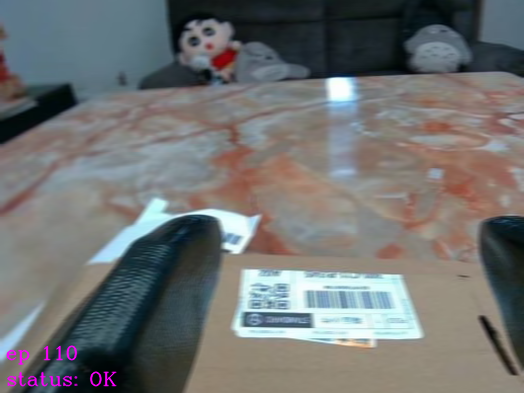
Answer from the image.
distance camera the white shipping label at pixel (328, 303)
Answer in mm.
224 mm

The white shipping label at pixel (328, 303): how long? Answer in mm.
96 mm

